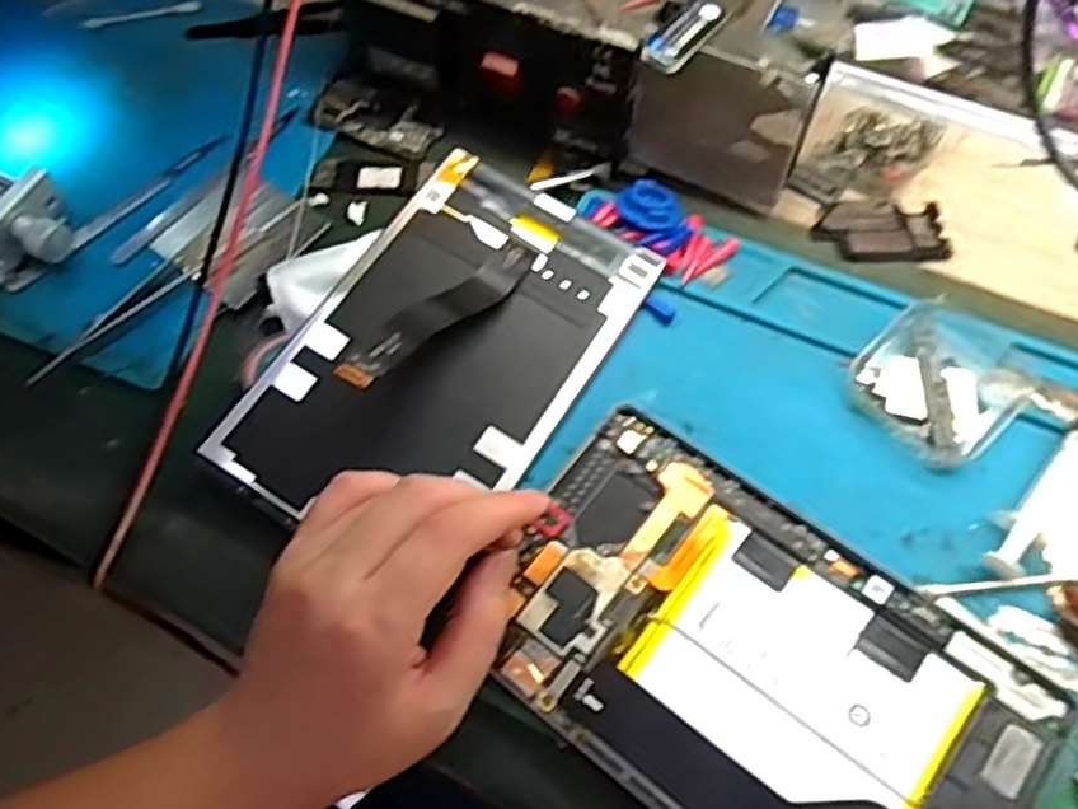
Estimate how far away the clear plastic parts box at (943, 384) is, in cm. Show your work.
Edge pixels: (883, 328), (998, 436)
True size ~ 6.9 cm
Size in pixels = sqrt((998 - 883)**2 + (436 - 328)**2) = 158 px
Focal length ~ 910 px
Depth = focal length * true size / size in pixels = 910 * 6.9 / 158 = 39.7 cm
